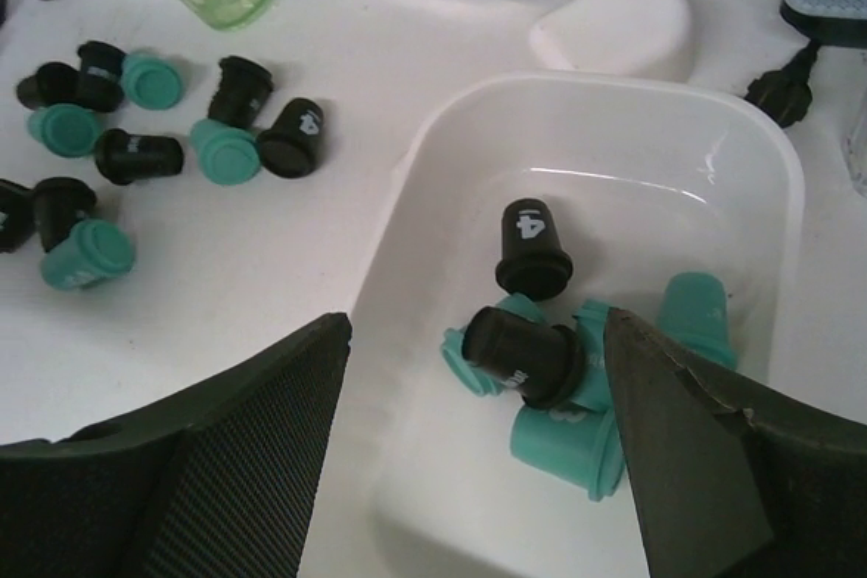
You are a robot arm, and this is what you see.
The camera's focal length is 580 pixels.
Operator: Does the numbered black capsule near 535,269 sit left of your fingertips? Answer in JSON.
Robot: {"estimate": false}
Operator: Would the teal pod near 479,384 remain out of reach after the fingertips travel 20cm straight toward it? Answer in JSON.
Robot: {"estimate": false}
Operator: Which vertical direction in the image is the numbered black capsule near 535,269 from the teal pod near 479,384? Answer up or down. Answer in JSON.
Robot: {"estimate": "up"}
